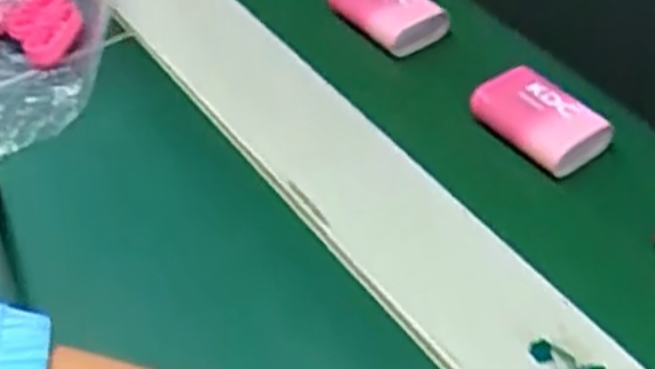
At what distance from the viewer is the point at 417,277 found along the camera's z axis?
0.422 m

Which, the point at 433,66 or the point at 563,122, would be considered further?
the point at 433,66

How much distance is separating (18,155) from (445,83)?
0.597ft

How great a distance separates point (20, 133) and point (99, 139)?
34 mm

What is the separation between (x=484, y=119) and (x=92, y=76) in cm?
16.3

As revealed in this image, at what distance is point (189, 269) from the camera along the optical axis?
1.498 feet

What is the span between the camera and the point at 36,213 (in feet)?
1.312

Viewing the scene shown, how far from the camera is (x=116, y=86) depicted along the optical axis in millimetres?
395

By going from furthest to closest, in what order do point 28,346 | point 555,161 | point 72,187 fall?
point 72,187 > point 555,161 > point 28,346

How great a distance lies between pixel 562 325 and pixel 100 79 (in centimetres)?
21.2

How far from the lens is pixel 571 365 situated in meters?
0.295

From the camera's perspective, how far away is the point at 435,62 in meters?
0.424

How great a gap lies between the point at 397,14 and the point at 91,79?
0.135 metres

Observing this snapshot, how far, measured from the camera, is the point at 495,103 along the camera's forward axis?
37.8 centimetres

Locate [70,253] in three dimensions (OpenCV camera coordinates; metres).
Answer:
(-0.113, 0.030, 0.423)

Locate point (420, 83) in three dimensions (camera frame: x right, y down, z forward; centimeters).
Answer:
(4.2, -4.6, 42.5)

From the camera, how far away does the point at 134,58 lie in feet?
1.309

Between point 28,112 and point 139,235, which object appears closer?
point 28,112

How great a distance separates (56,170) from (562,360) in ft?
0.712

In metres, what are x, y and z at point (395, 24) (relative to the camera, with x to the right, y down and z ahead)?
(0.030, -0.071, 0.417)

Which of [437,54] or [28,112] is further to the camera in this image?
[437,54]

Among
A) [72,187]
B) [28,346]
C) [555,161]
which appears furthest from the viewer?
[72,187]

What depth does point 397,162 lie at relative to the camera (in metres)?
0.399
